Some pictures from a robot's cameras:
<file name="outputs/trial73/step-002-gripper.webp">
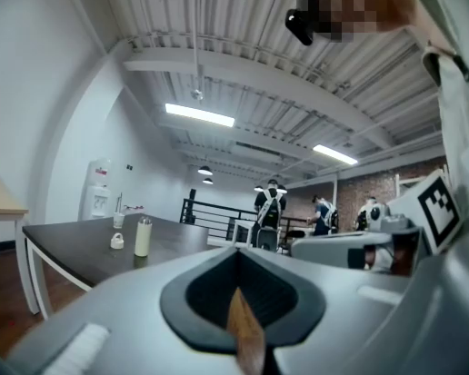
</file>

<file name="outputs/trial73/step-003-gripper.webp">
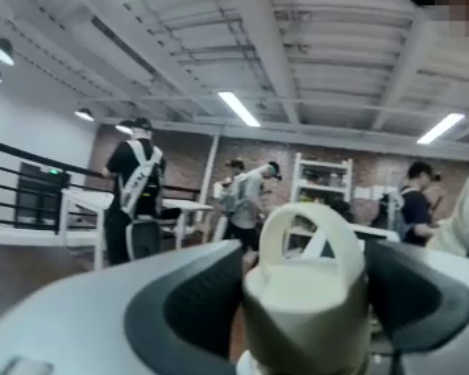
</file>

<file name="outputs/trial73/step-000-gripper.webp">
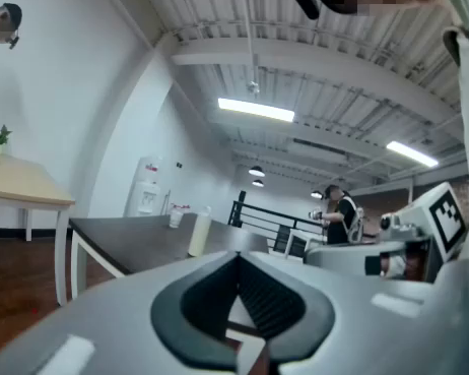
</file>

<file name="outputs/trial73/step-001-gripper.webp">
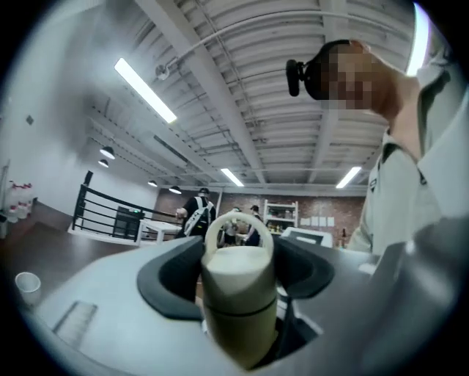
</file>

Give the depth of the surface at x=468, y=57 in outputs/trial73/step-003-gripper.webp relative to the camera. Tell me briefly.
It's 0.84 metres away.
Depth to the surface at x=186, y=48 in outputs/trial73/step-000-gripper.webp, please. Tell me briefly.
It's 1.53 metres away.
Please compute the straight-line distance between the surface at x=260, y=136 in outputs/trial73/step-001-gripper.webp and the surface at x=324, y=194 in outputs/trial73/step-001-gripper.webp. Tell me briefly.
I get 2.99 metres.
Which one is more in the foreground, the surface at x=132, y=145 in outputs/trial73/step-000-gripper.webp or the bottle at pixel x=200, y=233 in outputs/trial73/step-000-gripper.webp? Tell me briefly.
The bottle at pixel x=200, y=233 in outputs/trial73/step-000-gripper.webp is closest.
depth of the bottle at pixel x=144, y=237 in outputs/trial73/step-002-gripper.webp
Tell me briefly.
About 0.51 metres.
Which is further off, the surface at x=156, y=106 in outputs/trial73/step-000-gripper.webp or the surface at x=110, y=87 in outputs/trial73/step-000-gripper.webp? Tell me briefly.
The surface at x=156, y=106 in outputs/trial73/step-000-gripper.webp is the farther one.
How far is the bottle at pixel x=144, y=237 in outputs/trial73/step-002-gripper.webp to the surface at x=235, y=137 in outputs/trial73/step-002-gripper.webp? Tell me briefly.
The distance is about 3.06 metres.
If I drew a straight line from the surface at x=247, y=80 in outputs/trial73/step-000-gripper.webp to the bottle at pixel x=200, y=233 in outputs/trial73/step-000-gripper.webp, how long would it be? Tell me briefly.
Just about 2.54 metres.
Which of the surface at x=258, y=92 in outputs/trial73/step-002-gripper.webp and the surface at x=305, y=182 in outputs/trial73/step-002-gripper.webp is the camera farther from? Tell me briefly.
The surface at x=305, y=182 in outputs/trial73/step-002-gripper.webp, I'd say.
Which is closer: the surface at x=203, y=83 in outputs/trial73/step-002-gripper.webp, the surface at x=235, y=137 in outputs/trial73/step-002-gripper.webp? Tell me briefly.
Looks like the surface at x=203, y=83 in outputs/trial73/step-002-gripper.webp.
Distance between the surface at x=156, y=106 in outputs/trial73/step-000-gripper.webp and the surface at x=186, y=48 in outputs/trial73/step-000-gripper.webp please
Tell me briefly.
About 0.88 metres apart.
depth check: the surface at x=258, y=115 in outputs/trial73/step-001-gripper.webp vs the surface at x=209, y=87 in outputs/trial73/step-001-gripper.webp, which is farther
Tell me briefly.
the surface at x=258, y=115 in outputs/trial73/step-001-gripper.webp
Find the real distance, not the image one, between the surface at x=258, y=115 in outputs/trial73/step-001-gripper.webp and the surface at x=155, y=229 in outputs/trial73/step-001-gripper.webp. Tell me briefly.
Roughly 2.69 metres.
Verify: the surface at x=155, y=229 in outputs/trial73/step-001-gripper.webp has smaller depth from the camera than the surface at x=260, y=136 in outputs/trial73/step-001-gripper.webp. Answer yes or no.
yes
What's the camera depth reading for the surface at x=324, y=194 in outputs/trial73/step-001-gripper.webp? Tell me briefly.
Its depth is about 3.13 metres.
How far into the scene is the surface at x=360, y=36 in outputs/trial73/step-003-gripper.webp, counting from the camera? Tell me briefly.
The depth is 1.36 metres.
